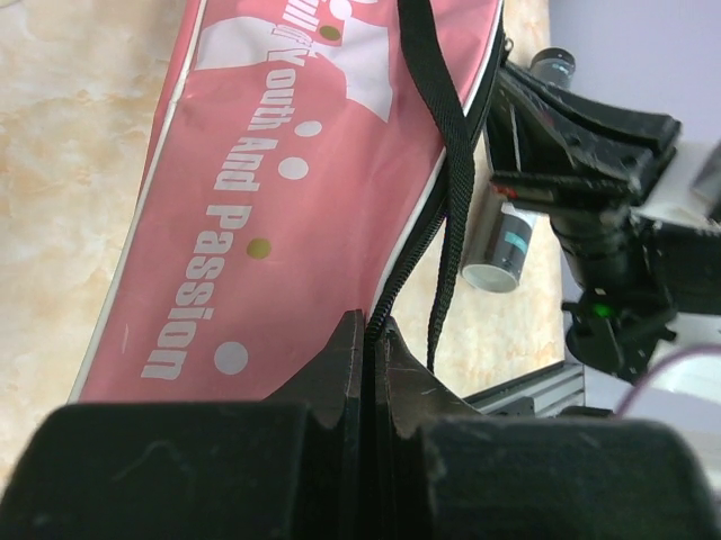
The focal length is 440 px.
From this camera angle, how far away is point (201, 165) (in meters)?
0.191

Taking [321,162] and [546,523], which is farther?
[321,162]

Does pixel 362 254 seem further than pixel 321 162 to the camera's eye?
No

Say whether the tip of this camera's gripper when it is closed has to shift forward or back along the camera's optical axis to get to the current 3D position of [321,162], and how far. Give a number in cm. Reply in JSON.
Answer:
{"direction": "forward", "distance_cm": 4.5}

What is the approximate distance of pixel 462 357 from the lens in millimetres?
539

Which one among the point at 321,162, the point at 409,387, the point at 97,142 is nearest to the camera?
the point at 409,387

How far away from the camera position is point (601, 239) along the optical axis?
30.4cm

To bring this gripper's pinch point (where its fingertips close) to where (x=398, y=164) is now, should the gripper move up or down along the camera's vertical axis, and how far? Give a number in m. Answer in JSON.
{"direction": "up", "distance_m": 0.064}

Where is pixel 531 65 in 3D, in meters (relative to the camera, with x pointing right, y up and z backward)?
(0.255, 0.317, -0.674)

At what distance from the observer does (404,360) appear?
0.101 m

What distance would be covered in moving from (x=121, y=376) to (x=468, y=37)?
208 mm

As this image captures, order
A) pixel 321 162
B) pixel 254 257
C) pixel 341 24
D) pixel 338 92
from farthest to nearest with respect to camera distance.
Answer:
pixel 341 24 → pixel 338 92 → pixel 321 162 → pixel 254 257

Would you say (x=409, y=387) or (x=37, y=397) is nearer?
(x=409, y=387)

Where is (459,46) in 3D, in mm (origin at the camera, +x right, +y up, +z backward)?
(44, 107, -209)

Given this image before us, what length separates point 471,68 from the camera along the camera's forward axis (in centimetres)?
19.9

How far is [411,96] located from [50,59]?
0.715 ft

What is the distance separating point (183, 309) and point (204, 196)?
0.051 metres

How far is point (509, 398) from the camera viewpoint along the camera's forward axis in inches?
23.90

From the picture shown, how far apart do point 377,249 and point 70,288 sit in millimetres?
204

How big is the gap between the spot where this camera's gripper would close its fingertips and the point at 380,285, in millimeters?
15

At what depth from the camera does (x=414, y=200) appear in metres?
0.168

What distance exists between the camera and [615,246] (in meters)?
0.309

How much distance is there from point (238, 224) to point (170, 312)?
4.3 centimetres

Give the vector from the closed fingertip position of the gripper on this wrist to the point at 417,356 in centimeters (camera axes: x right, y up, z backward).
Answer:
(5.5, -7.4, -33.0)

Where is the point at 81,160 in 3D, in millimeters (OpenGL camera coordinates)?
(-174, 67, -266)

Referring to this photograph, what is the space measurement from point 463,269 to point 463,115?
1.180ft

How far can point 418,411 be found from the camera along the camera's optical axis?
7.3cm
